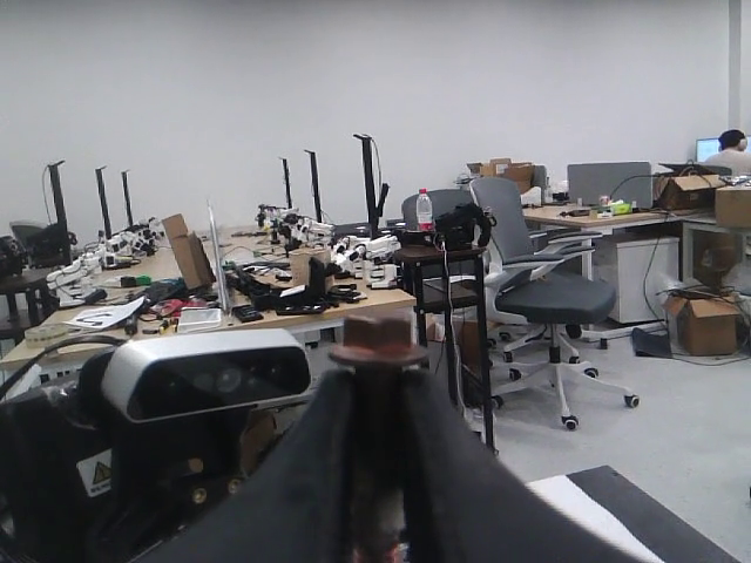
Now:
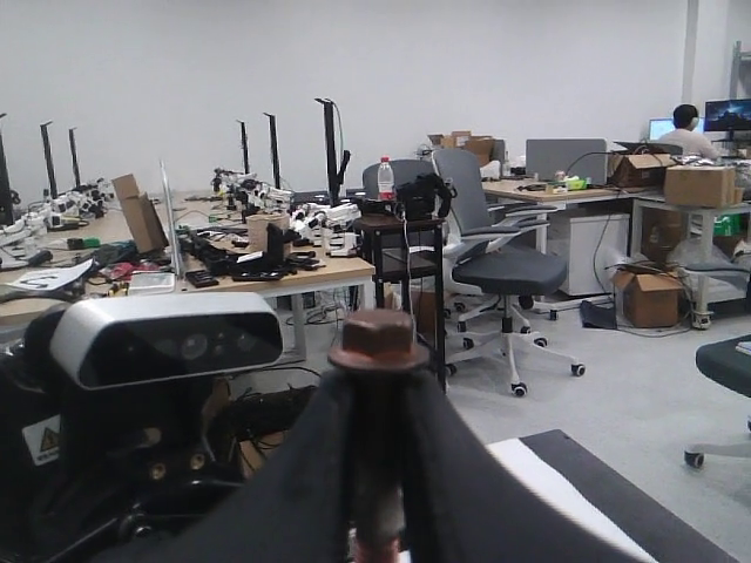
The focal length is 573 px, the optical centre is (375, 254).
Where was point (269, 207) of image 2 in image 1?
[311, 240]
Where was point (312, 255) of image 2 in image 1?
[354, 287]
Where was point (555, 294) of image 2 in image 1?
[605, 322]
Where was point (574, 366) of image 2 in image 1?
[627, 397]
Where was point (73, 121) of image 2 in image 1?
[125, 164]
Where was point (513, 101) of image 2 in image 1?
[552, 127]
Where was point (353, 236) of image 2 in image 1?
[394, 267]
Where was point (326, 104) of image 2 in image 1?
[364, 140]
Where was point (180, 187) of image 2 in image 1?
[226, 223]
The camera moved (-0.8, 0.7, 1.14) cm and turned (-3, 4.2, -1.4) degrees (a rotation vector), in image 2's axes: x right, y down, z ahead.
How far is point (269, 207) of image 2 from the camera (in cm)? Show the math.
Match in image 1: (311, 240)
Lens distortion: small
Without the rotation = (311, 240) rotated by (3, -4.2, 1.4) degrees = (269, 207)
Shift in x = 269 - 269 = 0 px, too small to triangulate
Estimated depth ≈ 286.9 cm
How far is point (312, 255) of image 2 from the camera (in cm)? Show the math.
Match in image 1: (354, 287)
Lens distortion: small
Without the rotation = (354, 287) rotated by (3, -4.2, 1.4) degrees = (311, 256)
Shift in x = 311 - 312 = -1 px, too small to triangulate
Estimated depth ≈ 196.2 cm
